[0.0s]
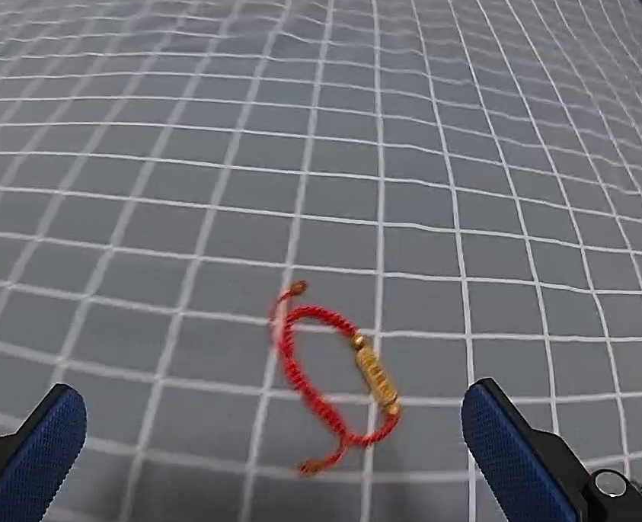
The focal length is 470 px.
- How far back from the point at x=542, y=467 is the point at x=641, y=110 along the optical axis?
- about 36.6 cm
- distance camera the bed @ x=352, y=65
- about 39.1 cm
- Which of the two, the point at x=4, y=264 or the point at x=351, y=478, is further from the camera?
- the point at x=4, y=264
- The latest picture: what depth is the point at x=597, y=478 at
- about 6.9 cm
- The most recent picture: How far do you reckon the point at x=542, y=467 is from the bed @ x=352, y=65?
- about 38.0 cm
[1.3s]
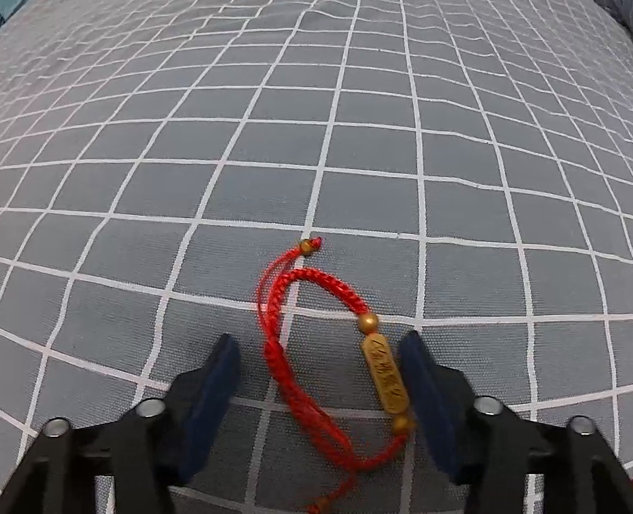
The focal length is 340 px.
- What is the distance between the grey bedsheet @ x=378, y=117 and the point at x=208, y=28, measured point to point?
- about 21.4 cm
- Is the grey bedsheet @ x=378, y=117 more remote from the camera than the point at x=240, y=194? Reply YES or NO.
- YES
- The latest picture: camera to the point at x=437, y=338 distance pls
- about 11.9 cm
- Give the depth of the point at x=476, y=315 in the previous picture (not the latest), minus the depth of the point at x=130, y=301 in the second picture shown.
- 12.3 cm
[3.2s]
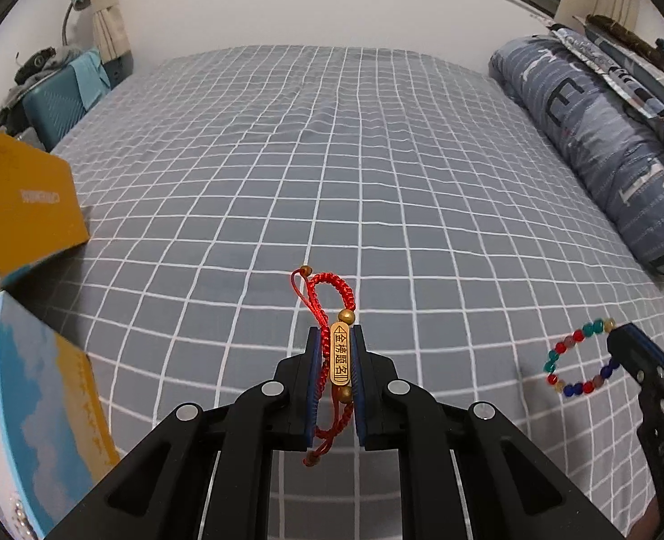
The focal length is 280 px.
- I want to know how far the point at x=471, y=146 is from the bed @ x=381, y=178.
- about 26.3 cm
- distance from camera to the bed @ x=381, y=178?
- about 35.9 cm
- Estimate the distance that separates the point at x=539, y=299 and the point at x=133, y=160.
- about 65.4 cm
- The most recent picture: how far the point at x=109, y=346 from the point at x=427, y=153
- about 51.3 cm
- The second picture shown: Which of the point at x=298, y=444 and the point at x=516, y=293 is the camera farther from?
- the point at x=516, y=293
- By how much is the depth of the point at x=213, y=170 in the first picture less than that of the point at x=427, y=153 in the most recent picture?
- 13.3 cm
